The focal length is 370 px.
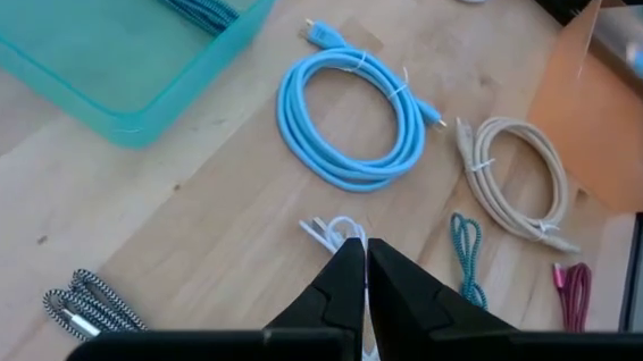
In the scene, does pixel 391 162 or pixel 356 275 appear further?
pixel 391 162

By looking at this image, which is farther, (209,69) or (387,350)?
(209,69)

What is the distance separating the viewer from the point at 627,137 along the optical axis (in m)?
0.50

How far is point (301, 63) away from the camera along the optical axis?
0.33 meters

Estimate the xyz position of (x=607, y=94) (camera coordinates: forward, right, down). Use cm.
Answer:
(52.3, 41.6, -12.5)

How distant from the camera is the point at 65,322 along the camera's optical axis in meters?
0.21

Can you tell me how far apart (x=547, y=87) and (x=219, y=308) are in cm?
44.3

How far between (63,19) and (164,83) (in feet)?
0.28

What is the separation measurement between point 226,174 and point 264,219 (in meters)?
0.04

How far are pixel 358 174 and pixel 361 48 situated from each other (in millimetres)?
150

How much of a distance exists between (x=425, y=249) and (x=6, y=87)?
0.34m

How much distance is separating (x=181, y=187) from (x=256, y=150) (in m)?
0.07

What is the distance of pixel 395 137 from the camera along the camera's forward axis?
35.5 centimetres

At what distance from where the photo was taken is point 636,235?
438 mm

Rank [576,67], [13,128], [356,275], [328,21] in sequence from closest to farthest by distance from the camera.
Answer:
[356,275] < [13,128] < [328,21] < [576,67]

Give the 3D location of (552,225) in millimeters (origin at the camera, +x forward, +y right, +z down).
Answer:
(364, 234, 45)

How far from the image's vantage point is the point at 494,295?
1.092 feet

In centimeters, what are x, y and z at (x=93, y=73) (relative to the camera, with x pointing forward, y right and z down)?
(27.6, -16.9, -8.0)

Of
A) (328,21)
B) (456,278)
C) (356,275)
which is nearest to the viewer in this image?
(356,275)

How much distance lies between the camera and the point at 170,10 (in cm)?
31.7

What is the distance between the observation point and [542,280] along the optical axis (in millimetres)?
359

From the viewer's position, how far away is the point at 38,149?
0.806 feet

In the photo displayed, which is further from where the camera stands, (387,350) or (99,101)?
(99,101)
